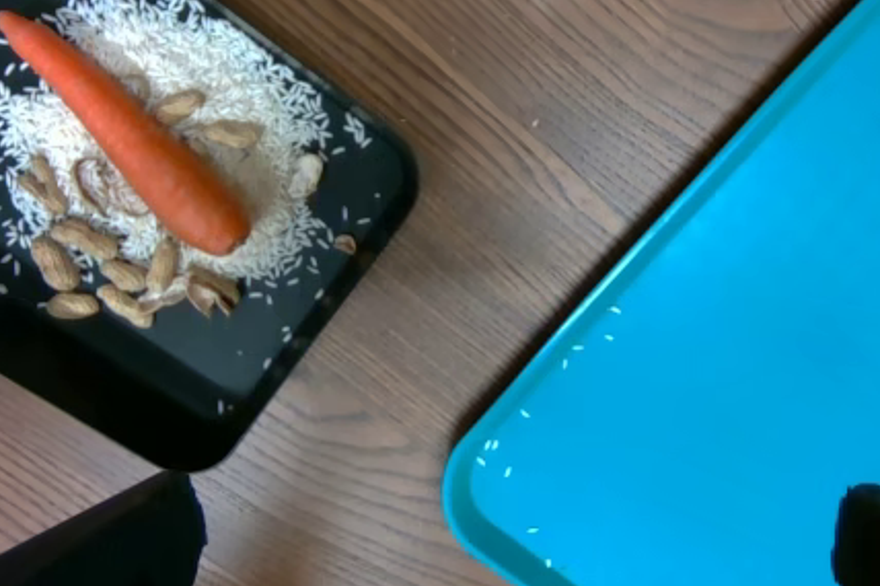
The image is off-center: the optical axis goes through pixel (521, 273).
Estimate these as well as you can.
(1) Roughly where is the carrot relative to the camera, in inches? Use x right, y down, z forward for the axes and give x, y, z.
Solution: (-5.5, -1.3, 10.9)
